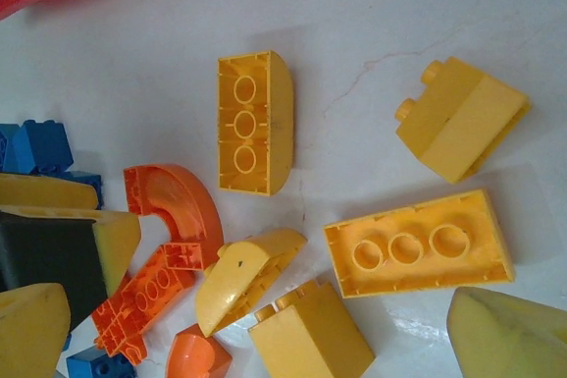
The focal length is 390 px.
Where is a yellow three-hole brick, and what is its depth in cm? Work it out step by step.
Pixel: (252, 123)
Opposite edges: (256, 52), (256, 193)
Apparent size = 193 - 52 = 141 px
Physical size ≈ 6.3 cm
Depth = focal length · physical size / apparent size = 390 · 6.3 / 141 = 17.4 cm
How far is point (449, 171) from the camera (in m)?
0.117
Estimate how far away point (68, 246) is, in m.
0.153
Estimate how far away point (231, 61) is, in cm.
18.2
